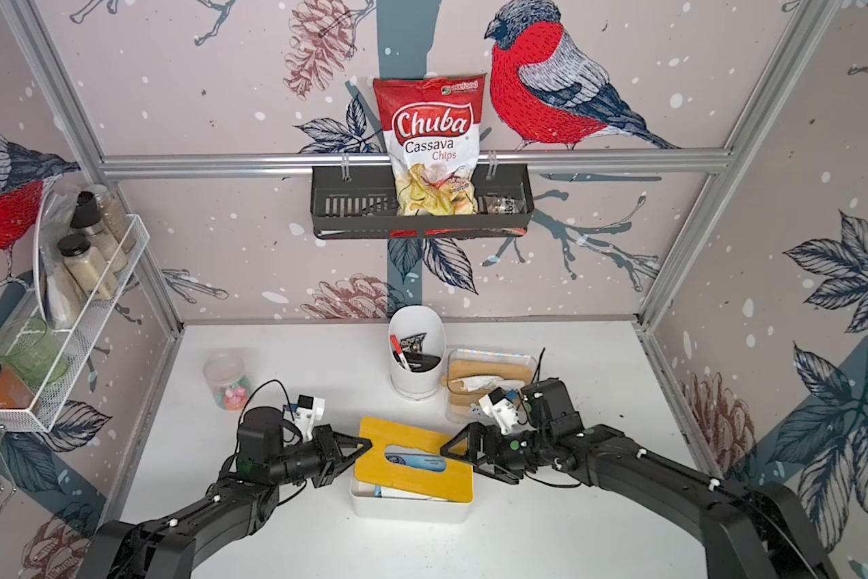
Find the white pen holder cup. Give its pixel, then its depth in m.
(416, 333), 1.053 m
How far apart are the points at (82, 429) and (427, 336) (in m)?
0.693
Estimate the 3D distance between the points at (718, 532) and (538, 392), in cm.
31.0
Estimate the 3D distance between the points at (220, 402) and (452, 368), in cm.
50.1
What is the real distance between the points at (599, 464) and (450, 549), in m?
0.357
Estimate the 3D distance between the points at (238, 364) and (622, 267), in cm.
92.8
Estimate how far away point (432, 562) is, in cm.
86.0
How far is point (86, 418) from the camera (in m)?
0.941
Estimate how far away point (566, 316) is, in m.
1.282
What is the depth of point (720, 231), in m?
1.036
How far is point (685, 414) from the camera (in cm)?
111.5
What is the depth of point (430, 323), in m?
1.010
